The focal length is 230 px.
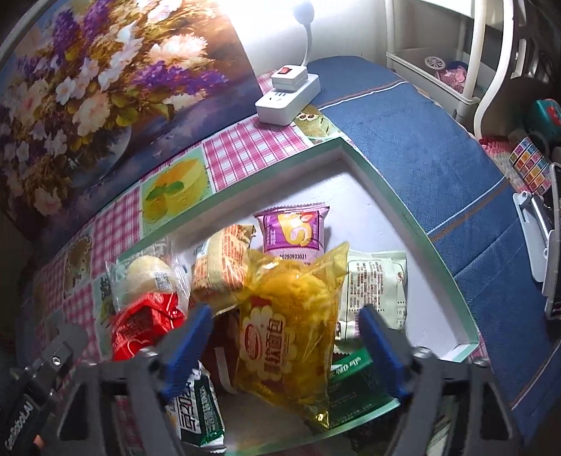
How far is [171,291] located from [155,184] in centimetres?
19.2

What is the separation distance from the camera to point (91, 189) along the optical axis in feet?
0.979

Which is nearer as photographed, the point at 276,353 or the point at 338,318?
the point at 276,353

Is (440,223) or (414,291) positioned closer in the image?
(414,291)

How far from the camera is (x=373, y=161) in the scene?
233 mm

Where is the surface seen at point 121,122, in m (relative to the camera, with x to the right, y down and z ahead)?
(-0.237, -0.162, 0.256)

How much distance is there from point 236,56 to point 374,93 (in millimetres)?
211

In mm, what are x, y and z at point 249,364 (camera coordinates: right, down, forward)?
(-17, 74, 108)

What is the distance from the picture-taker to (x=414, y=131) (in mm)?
240

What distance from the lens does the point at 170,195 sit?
0.933ft

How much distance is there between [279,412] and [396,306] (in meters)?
0.127

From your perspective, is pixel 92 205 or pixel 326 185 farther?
pixel 92 205

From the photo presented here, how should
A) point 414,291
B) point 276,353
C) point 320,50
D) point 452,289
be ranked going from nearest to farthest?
point 276,353 → point 452,289 → point 414,291 → point 320,50

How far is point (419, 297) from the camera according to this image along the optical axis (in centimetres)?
15.9

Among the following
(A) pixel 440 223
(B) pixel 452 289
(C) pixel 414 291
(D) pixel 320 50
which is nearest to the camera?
(B) pixel 452 289

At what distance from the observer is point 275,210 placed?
7.80 inches

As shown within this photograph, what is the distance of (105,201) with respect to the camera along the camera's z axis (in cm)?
32.3

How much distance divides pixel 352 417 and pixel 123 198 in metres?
0.418

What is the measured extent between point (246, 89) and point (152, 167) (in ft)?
0.625

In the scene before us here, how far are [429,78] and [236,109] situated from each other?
0.355 m

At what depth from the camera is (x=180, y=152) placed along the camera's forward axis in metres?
0.325

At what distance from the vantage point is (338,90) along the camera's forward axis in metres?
0.310

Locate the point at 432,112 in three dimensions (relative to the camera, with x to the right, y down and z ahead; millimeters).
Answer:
(220, -173, 250)
